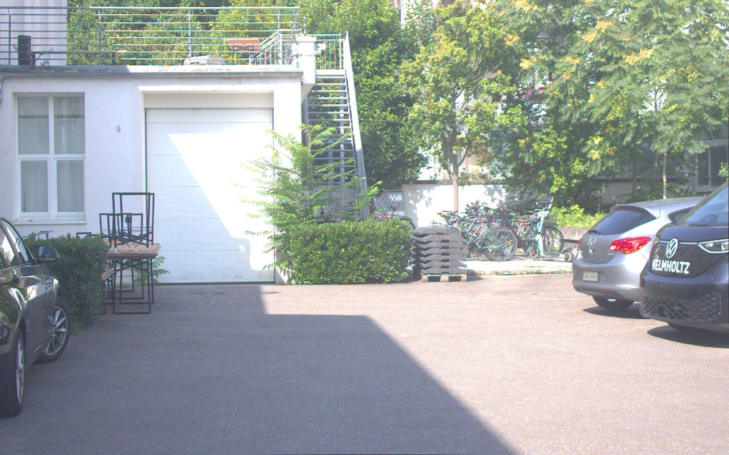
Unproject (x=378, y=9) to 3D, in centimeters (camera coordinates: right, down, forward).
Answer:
(46, -587, 3595)

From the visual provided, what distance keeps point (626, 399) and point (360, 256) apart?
12614 mm

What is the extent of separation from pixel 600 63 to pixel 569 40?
4.04 m

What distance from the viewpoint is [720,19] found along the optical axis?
103 feet

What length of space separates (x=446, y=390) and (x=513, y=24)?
887 inches

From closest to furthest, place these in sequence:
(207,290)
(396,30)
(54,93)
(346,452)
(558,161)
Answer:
(346,452)
(207,290)
(54,93)
(558,161)
(396,30)

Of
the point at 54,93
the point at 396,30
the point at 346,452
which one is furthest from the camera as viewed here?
the point at 396,30

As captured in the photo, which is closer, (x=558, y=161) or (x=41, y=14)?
(x=41, y=14)

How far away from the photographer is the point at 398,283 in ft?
74.8

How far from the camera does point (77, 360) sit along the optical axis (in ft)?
39.9

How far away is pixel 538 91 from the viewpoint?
3479 cm

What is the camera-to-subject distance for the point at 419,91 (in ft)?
117

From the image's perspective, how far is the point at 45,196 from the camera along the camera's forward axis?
24745 millimetres

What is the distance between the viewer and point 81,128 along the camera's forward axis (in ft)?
81.3

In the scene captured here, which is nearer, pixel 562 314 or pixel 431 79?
pixel 562 314

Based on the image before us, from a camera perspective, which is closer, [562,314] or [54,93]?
[562,314]

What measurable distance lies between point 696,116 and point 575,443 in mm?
21146

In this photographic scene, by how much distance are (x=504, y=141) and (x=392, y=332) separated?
1988 centimetres

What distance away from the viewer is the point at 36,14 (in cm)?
2883

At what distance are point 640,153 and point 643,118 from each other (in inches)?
145

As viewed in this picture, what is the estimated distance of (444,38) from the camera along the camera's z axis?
37.6 meters

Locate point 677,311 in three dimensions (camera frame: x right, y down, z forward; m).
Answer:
(3.32, 0.93, 13.71)

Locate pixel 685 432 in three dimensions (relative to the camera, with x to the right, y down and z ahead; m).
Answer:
(2.13, 1.37, 8.56)
